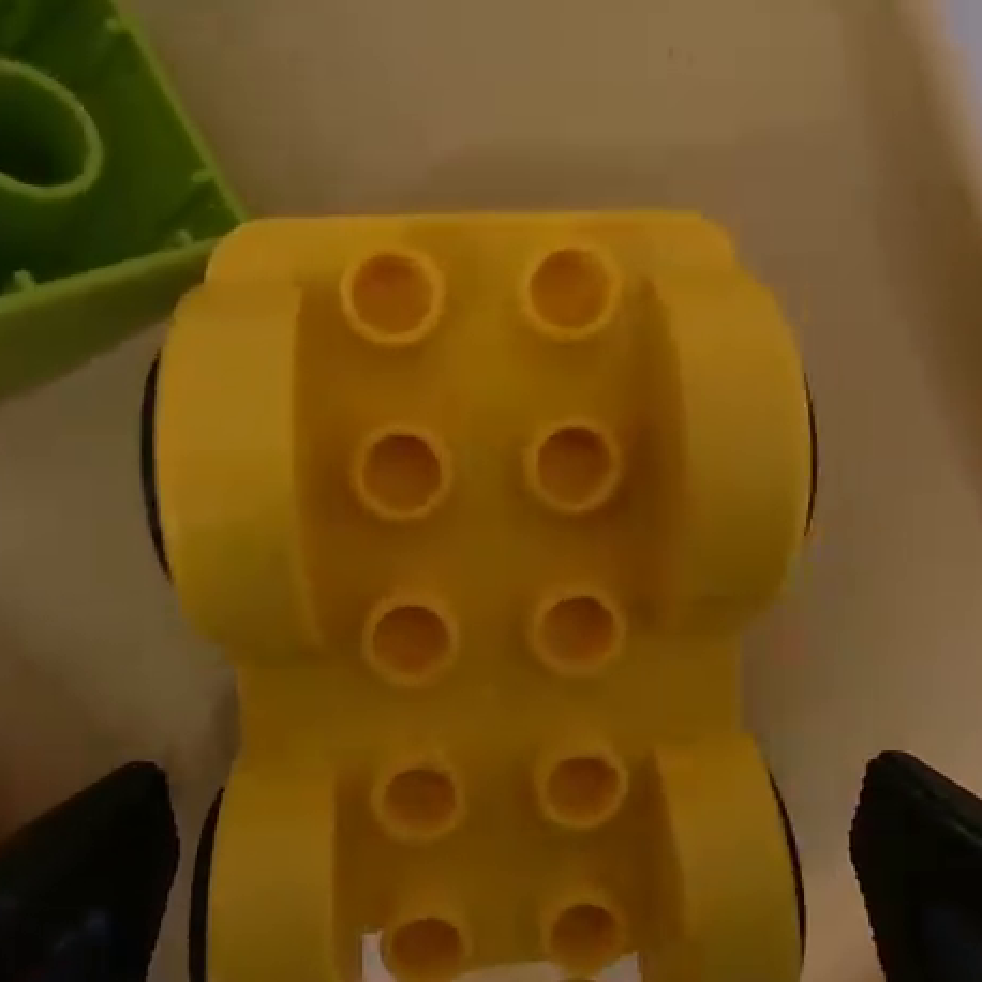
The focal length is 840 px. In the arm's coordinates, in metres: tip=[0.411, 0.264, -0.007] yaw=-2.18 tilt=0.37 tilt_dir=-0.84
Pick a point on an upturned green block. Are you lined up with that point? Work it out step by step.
Upturned green block: pixel (48, 344)
Where the gripper would land: (517, 804)
Error right in the image ≈ -0.047 m
Error up in the image ≈ 0.051 m
Image right, in the arm's axes = (cos(yaw), sin(yaw)) = (cos(-2.18), sin(-2.18)) = (-0.572, -0.820)
Image up, in the arm's axes = (-sin(yaw), cos(yaw)) = (0.820, -0.572)
Move = error right * image right + error up * image up = -0.047 * (-0.572, -0.820) + 0.051 * (0.820, -0.572) = (0.069, 0.009) m
New position = tip + move = (0.411, 0.264) + (0.069, 0.009) = (0.480, 0.273) m
Length of the move = sqrt(0.069^2 + 0.009^2) = 0.070 m
Lined up (within 0.02 m)? 0.070 >= 0.02, so no
